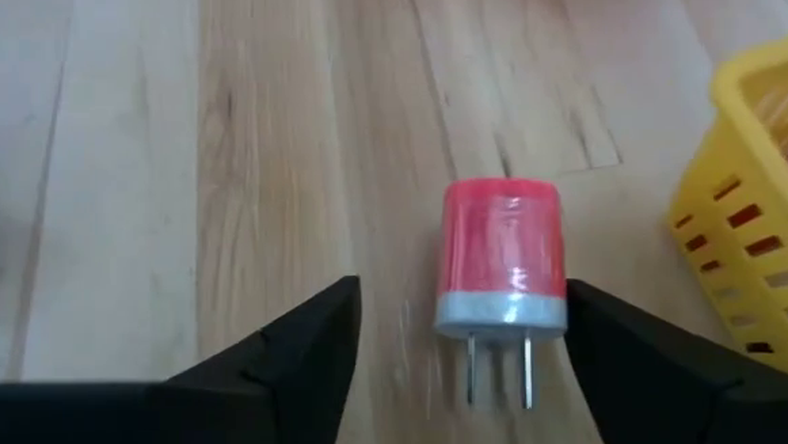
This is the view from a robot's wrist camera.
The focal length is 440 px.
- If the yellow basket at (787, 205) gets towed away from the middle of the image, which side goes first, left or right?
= right
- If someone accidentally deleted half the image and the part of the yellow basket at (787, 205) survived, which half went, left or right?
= left
